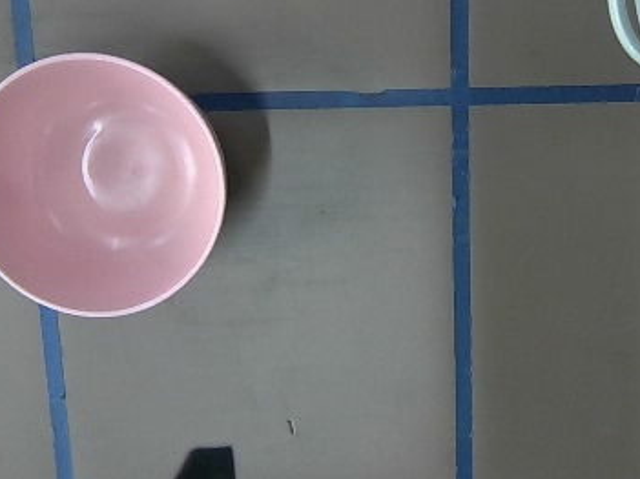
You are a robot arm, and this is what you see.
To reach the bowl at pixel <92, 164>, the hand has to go left.
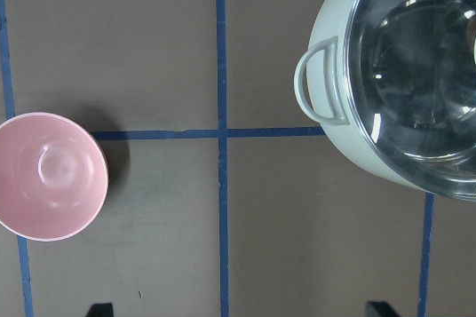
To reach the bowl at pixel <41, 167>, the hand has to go left.
